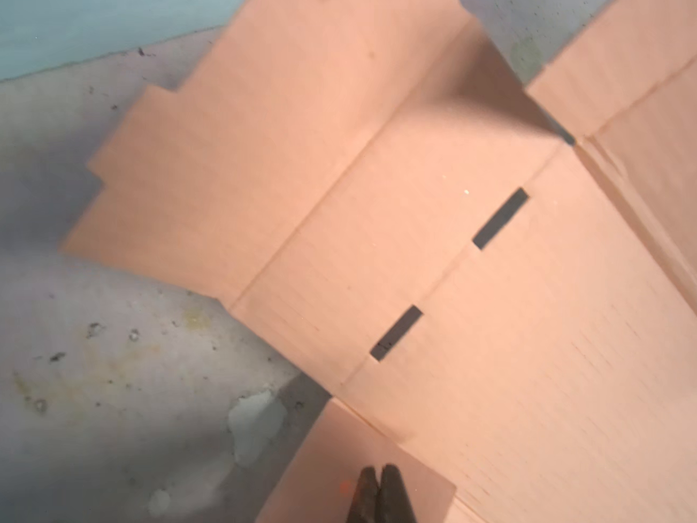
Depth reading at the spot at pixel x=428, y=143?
The z-distance from the camera to the spot at pixel x=428, y=143 is 9.6 centimetres.
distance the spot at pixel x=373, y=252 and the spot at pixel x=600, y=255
From the spot at pixel x=373, y=252 to the spot at pixel x=600, y=255 it is 7.2 centimetres.
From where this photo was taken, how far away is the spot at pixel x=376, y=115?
Along the camera's viewing axis, the spot at pixel x=376, y=115 is 9.1 centimetres out.
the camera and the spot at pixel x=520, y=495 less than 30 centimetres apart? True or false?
true
